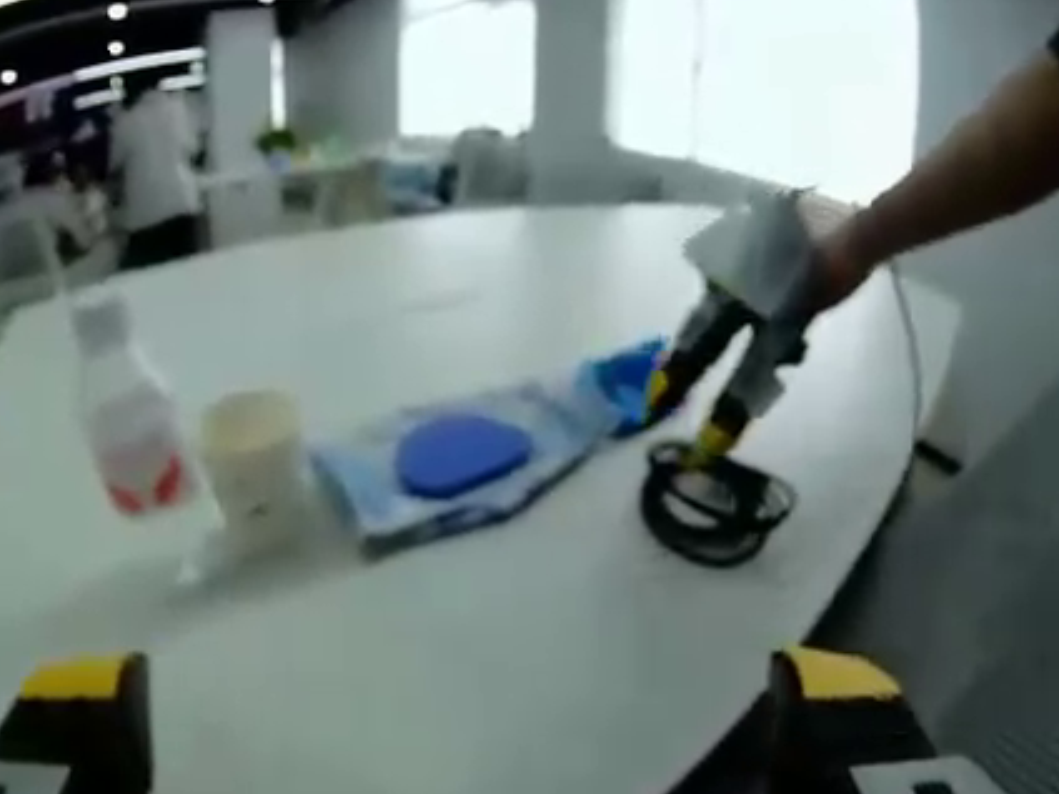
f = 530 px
Of the two, the bottle at (126, 402) and the paper cup at (256, 464), the one nearest the camera is the bottle.
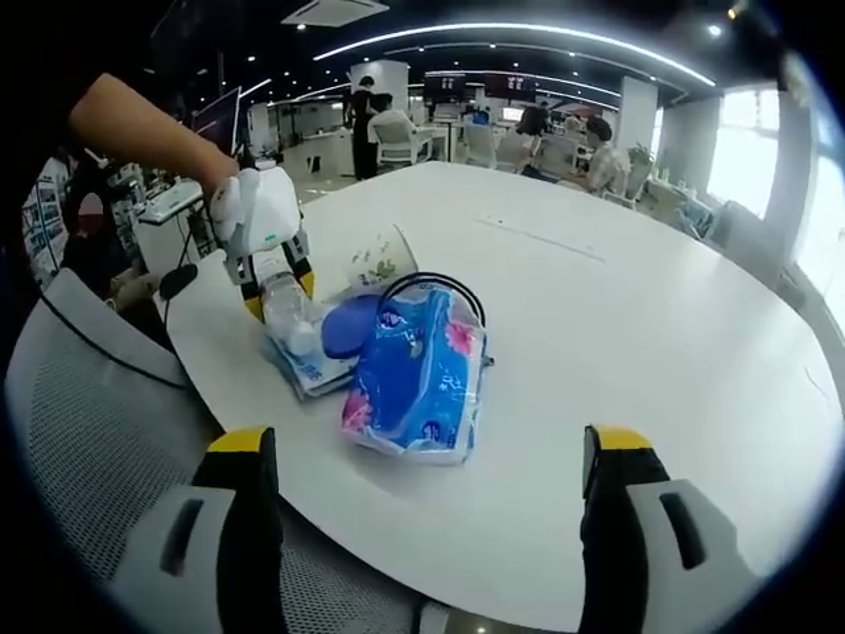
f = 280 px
Of the two, the blue floral pouch at (412, 402) and the blue disc at (347, 326), the one nearest the camera is the blue floral pouch.
